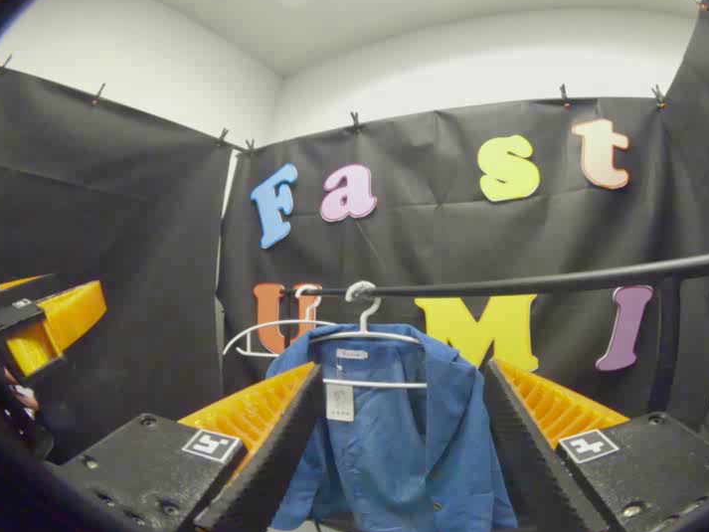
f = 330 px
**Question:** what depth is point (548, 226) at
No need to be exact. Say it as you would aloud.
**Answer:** Eighty centimetres.

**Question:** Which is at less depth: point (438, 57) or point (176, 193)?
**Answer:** Point (176, 193).

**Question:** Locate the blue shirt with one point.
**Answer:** (403, 443)

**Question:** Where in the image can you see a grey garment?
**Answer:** Can't see any grey garment.

